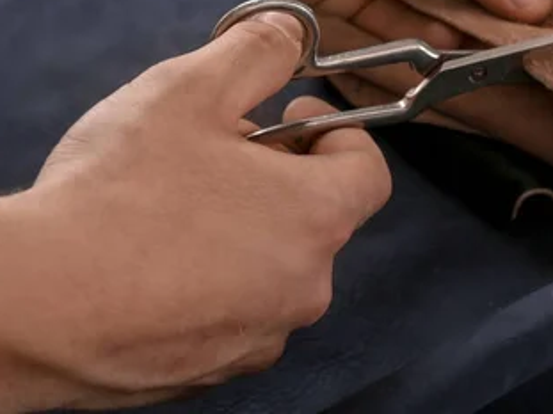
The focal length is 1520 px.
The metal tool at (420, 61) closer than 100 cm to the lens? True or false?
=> true
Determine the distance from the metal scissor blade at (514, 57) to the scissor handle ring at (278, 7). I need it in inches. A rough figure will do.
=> 4
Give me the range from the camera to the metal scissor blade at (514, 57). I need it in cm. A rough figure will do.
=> 55
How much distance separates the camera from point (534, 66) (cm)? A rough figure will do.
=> 56
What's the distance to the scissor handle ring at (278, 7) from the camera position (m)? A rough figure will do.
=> 0.51
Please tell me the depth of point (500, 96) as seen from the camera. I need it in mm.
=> 582
